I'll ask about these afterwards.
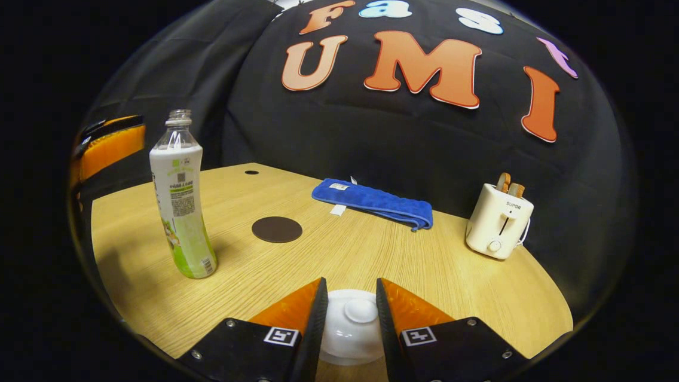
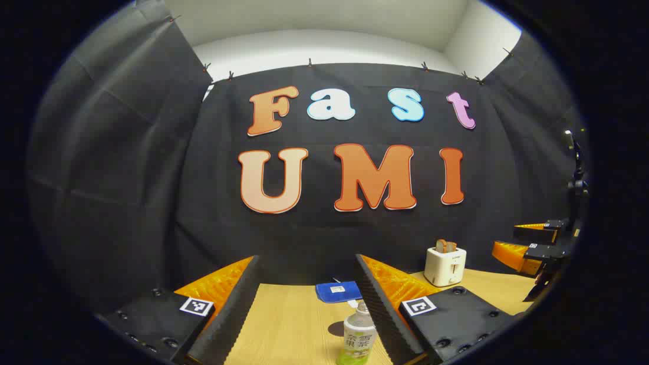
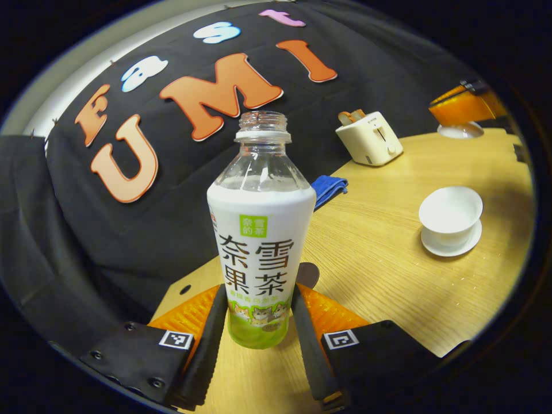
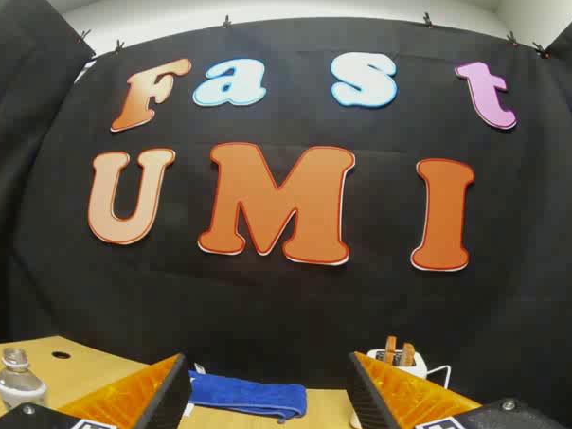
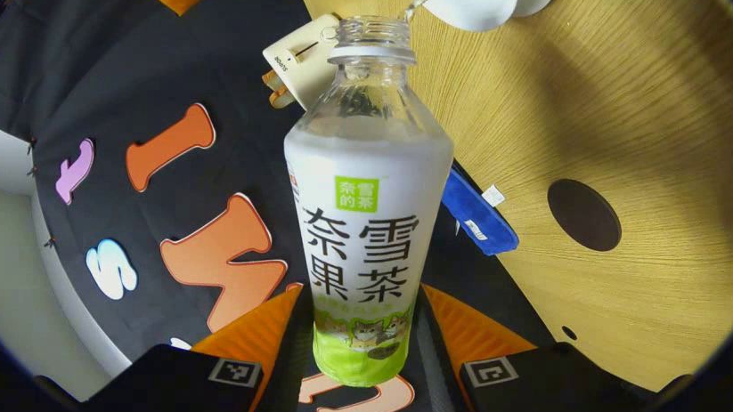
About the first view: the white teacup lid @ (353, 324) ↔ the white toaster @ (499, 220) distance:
344 millimeters
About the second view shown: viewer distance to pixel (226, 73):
940 millimeters
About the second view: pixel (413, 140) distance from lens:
744 millimeters
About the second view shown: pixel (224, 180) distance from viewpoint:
717 millimeters
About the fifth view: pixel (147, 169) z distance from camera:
441 millimeters
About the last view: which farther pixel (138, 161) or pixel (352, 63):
pixel (138, 161)
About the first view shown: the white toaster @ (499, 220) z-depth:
264 millimeters
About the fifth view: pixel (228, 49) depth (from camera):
390 millimeters
